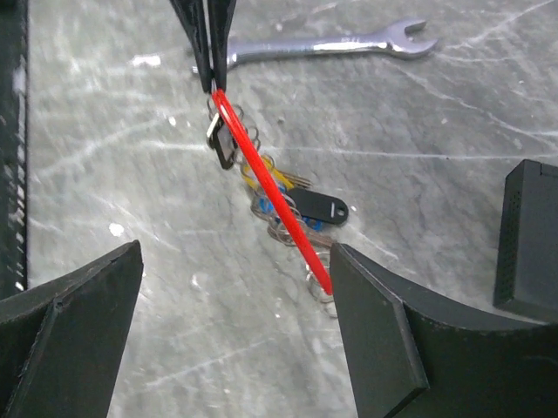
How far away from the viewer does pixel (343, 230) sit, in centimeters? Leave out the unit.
27.7
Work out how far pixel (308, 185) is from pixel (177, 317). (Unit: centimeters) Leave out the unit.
13.6
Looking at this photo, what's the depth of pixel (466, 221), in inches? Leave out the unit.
10.9
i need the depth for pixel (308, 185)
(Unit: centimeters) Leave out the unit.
29.4
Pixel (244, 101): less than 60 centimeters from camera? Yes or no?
yes
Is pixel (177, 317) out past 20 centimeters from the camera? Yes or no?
yes
